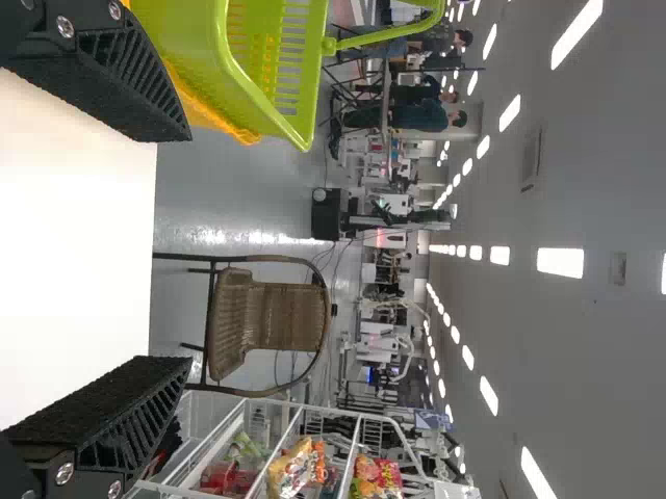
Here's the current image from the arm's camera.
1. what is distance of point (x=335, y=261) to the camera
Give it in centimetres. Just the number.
624.5
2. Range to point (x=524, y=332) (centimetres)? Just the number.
522.3
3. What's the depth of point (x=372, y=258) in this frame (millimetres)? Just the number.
9015
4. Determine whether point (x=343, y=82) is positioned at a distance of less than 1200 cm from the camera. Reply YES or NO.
YES
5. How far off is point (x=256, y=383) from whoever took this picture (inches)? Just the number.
130.1
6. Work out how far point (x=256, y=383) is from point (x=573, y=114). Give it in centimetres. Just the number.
400.6
